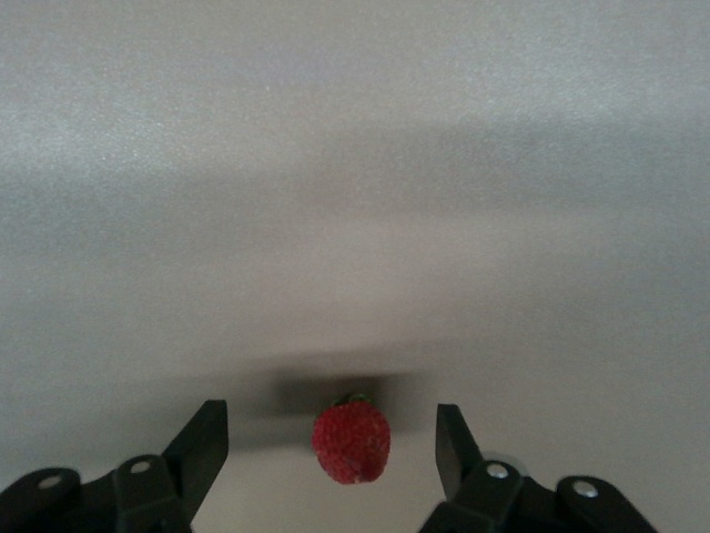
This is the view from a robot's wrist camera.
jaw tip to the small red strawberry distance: 1.4 cm.
